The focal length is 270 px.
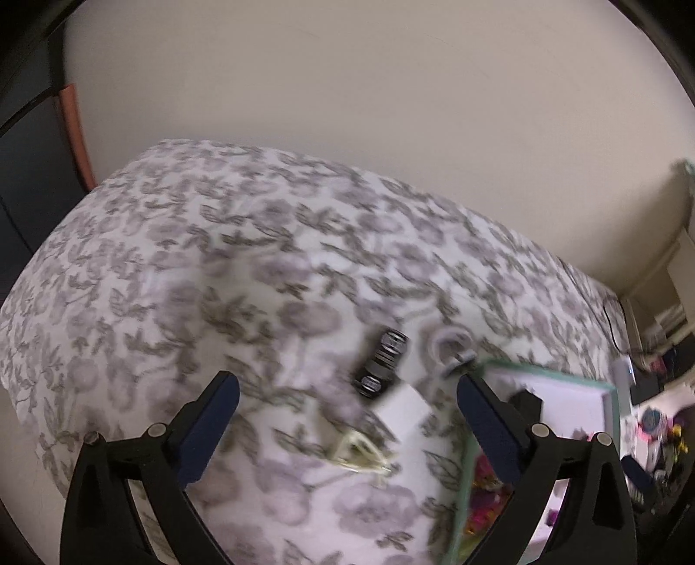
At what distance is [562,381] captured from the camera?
0.247m

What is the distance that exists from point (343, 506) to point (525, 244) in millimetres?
497

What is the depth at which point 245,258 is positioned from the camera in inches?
12.16

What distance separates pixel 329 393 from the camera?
0.778ft

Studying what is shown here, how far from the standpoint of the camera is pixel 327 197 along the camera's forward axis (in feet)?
1.309

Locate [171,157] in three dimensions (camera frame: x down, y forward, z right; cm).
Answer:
(-32.7, 45.3, -40.3)

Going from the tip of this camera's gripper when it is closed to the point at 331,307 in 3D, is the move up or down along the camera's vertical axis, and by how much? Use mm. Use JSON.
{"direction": "up", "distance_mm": 26}

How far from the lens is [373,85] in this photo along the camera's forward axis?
0.349 metres

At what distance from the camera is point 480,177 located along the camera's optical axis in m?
0.409

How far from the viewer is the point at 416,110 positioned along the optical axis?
0.360 meters

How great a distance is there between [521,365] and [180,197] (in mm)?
553

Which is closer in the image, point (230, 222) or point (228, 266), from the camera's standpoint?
point (228, 266)

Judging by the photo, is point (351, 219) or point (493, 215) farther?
point (493, 215)

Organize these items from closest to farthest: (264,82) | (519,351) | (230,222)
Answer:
(519,351), (230,222), (264,82)

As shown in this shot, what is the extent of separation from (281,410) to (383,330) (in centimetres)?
12.3

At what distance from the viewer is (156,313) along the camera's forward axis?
25.2cm

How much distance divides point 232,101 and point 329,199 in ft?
1.167

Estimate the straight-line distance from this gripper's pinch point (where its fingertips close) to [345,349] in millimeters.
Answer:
135

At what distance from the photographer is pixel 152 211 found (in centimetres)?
34.7

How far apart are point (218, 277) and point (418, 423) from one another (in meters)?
0.265

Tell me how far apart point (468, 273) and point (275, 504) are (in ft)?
1.168

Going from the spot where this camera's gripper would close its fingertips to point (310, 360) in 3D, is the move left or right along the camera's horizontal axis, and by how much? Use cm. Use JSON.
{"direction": "left", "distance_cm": 3.5}

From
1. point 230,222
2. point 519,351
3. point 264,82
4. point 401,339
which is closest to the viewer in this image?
point 401,339

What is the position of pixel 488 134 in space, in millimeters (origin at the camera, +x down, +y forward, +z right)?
(-282, 345, 243)

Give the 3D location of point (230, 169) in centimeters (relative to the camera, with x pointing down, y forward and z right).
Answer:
(-24.4, 42.6, -21.8)

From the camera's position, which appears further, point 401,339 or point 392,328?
point 392,328

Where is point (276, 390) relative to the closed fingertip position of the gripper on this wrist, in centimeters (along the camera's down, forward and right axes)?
(5.0, 10.1, -6.4)
